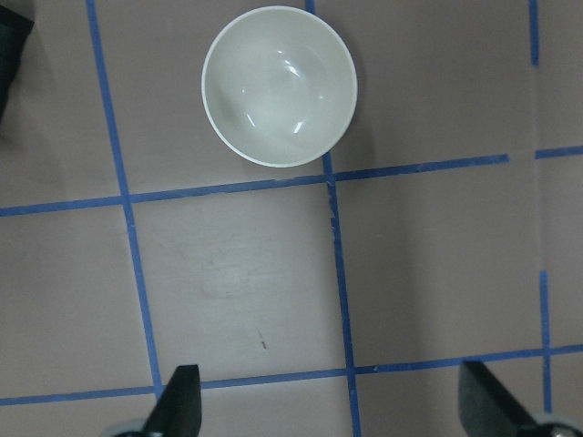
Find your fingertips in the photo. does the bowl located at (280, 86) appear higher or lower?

In the photo, the bowl located at (280, 86) appears higher than the fingertips.

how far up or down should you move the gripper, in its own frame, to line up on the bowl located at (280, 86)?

Jog 6.8 in up.

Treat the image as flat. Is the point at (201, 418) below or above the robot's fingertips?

The point at (201, 418) appears below the robot's fingertips in the image.

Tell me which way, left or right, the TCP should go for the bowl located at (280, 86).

The bowl located at (280, 86)? left.

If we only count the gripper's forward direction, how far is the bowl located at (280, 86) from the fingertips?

13.3 in from the fingertips.

